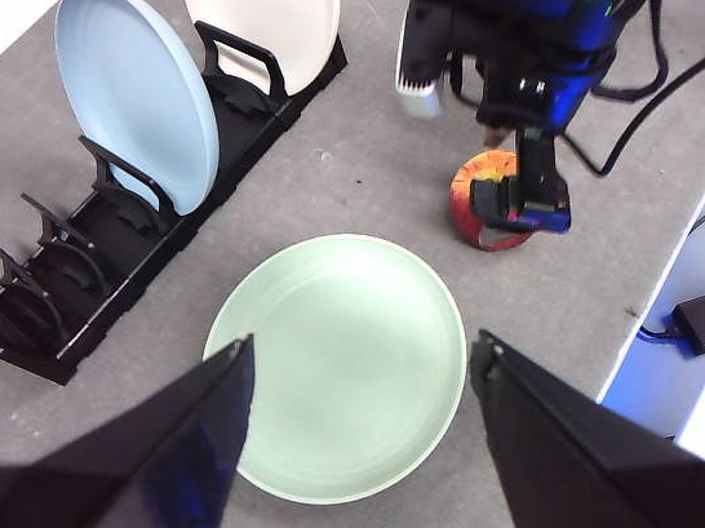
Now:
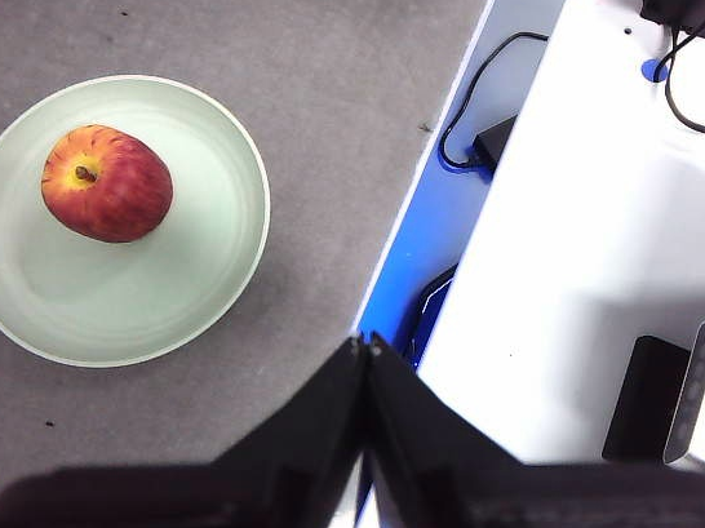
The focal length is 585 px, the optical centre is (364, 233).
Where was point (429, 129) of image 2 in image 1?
[635, 314]
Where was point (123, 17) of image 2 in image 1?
[357, 184]
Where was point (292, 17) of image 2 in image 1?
hidden
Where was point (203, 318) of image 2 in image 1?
[389, 470]
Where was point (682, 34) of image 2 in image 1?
out of view
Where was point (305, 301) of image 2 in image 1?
[490, 473]
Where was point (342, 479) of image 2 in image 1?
on the gripper
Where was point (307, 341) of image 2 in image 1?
[488, 518]
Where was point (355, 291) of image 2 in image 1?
hidden
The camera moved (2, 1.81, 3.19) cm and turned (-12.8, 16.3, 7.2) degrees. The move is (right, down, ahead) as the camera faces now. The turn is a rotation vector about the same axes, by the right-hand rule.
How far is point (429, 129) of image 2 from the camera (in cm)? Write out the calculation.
Same point in image 1: (635, 314)
Lens distortion: small
Corrected for the turn = (635, 314) rotated by (12.8, -16.3, -7.2) degrees = (451, 159)
Parallax in y = 159 - 129 = 30 px
Pixels from centre = 159 - 233 = -74 px
Depth = (focal length · move down - pixels from centre · move ahead) / parallax = (585 · 1.81 - (-74) · 3.19) / 30 = (1058.85 - (-236.06)) / 30 = 1294.91 / 30 = 43.2 cm
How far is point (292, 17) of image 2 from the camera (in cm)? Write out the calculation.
Same point in image 1: hidden, so can't triangulate
Estimated depth ≈ 45.3 cm
